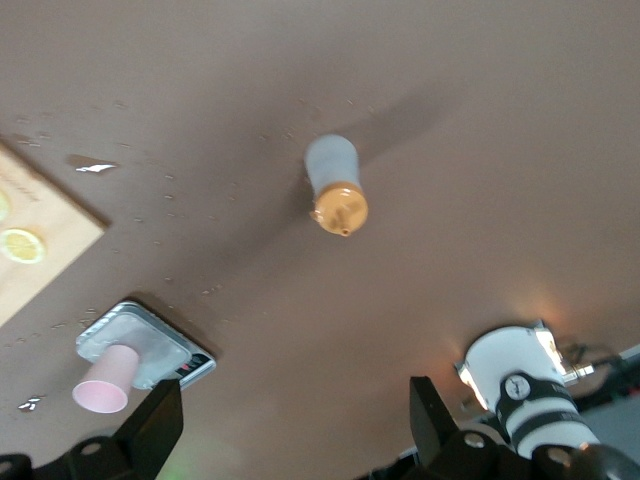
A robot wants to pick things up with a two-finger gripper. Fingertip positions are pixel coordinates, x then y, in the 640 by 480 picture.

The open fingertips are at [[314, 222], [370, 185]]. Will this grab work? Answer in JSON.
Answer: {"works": true}

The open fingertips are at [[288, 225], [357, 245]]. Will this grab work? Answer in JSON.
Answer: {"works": false, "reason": "misses"}

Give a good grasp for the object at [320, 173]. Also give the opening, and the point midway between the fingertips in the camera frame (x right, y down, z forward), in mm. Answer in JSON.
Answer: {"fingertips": [[303, 205], [372, 190]], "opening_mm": 76, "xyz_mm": [17, -47, 420]}

